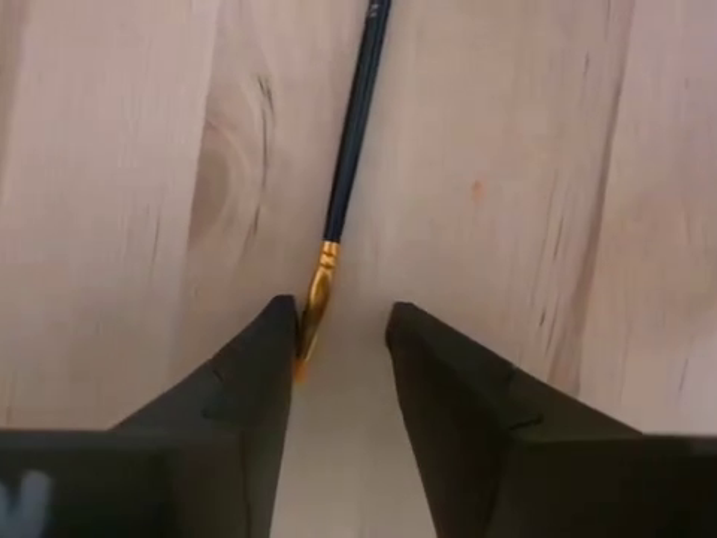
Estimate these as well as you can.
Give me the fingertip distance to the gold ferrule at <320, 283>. around 23 mm
